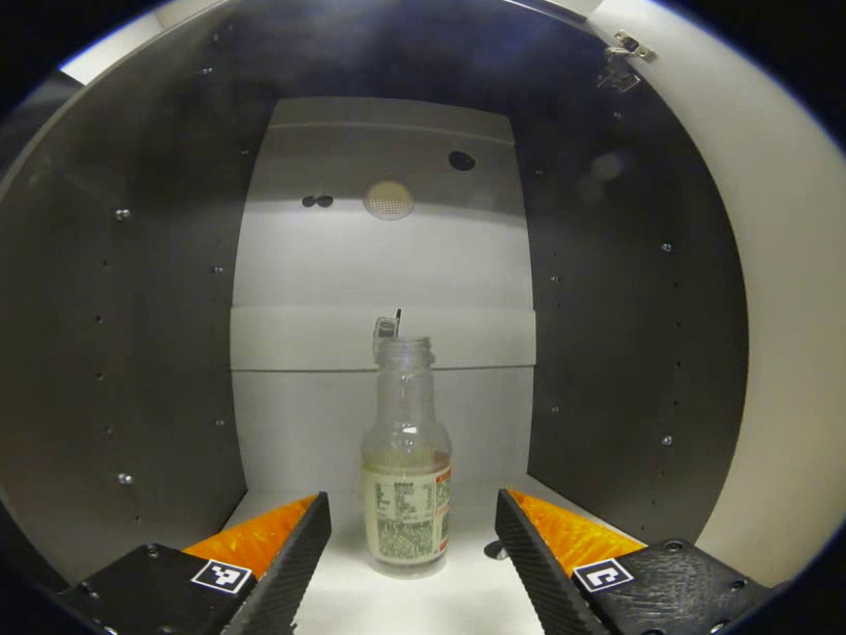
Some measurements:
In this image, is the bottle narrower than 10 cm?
yes
